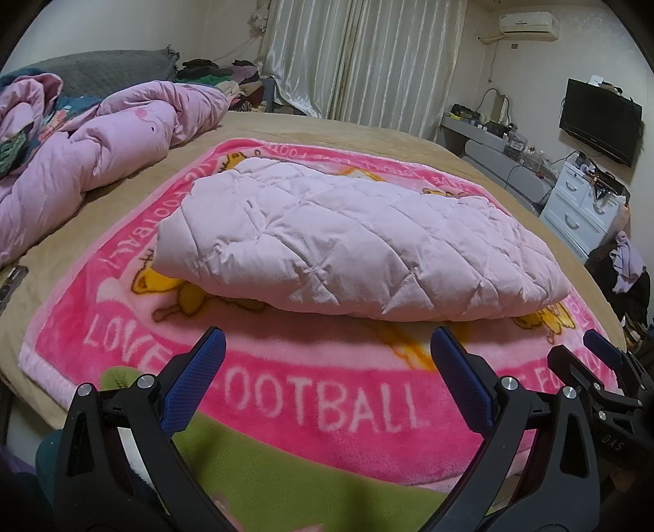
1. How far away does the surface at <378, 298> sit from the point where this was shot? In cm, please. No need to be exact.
24 centimetres
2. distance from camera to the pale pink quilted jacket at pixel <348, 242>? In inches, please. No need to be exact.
9 inches
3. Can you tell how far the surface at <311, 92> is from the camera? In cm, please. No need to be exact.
224 centimetres
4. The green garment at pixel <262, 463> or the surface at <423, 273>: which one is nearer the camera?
The green garment at pixel <262, 463>
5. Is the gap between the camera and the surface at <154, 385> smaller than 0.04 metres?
No
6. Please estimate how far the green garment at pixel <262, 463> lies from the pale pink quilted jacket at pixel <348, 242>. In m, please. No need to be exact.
0.20 metres
